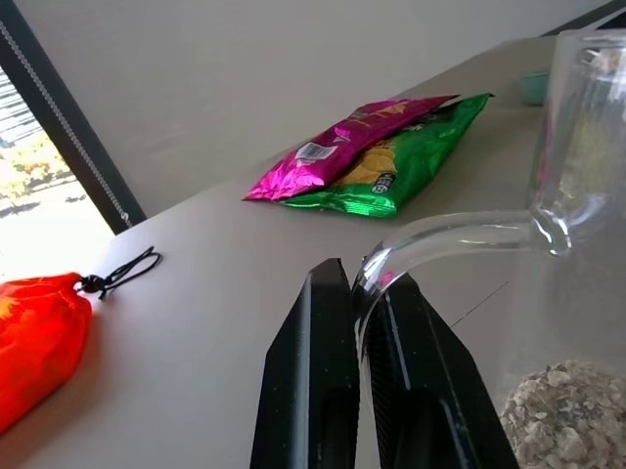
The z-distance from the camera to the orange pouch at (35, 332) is 9.5 inches.
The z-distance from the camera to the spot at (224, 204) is 17.7 inches.
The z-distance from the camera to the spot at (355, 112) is 18.8 inches.
